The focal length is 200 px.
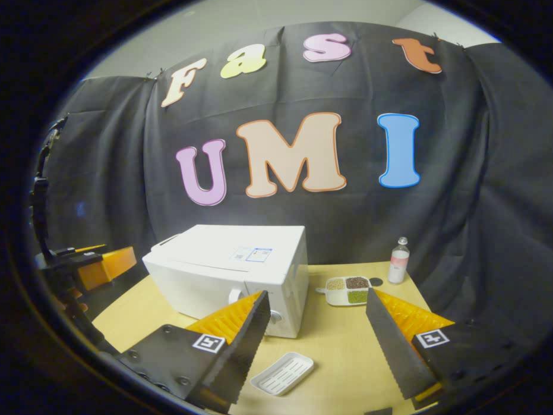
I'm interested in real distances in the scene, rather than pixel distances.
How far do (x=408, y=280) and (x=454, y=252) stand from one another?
0.341 meters

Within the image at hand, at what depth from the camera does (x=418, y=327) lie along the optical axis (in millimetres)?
60

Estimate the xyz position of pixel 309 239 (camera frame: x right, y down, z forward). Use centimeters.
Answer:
(12.7, 14.0, 72.0)

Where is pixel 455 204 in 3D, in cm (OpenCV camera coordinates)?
(71.5, -2.6, 51.4)

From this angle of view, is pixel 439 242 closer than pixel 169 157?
Yes

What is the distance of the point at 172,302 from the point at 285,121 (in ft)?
2.542

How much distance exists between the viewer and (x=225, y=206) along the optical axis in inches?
30.32

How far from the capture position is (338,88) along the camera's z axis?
52.7 cm

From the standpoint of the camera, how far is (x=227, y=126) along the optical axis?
0.673 metres

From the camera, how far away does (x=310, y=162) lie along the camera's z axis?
2.059 feet

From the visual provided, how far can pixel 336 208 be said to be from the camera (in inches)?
25.98

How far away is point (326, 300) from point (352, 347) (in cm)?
21.6

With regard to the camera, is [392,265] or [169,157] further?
[169,157]

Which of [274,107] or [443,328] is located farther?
[274,107]

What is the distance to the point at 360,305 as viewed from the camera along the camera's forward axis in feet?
1.519

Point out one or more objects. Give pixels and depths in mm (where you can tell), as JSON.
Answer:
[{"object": "divided food dish", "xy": [348, 290], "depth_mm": 538}, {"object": "white tray", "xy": [282, 373]}]

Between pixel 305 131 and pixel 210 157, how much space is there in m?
0.392

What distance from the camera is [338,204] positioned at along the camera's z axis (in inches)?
25.73
